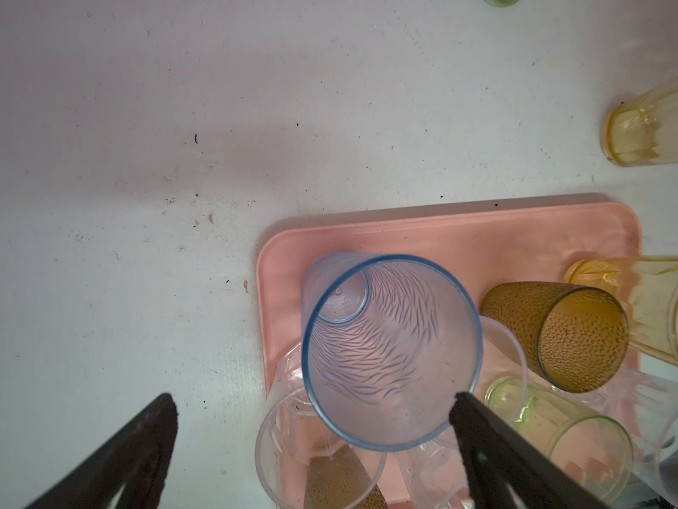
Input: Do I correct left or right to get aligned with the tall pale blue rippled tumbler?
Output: Right, judging by the image.
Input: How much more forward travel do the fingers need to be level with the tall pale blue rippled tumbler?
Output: Around 110 mm to go.
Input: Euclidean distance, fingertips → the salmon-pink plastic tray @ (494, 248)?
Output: I'd put it at 260 mm.
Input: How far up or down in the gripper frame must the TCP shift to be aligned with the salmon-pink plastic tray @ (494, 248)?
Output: Shift 36 mm down.
